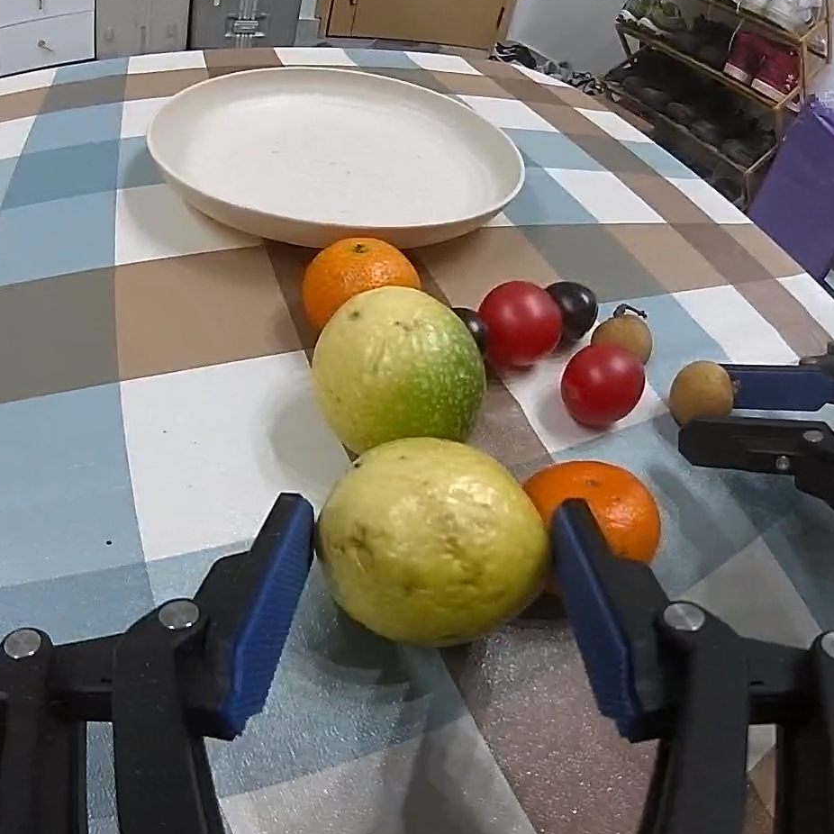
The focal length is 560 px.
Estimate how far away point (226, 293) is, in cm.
20.3
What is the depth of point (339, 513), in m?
0.111
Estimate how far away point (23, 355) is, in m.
0.158
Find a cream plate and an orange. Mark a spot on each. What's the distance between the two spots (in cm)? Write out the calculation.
Cream plate: pixel (289, 154), depth ≈ 28.1 cm
Orange: pixel (349, 268), depth ≈ 17.7 cm
Offset in the image plane ≈ 9.8 cm
Depth offset = 28.1 − 17.7 = 10.4 cm
Total distance = √(offset in the image plane² + depth offset²) = √(9.8² + 10.4²) = 14.3 cm
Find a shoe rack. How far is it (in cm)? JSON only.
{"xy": [814, 45], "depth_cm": 109.1}
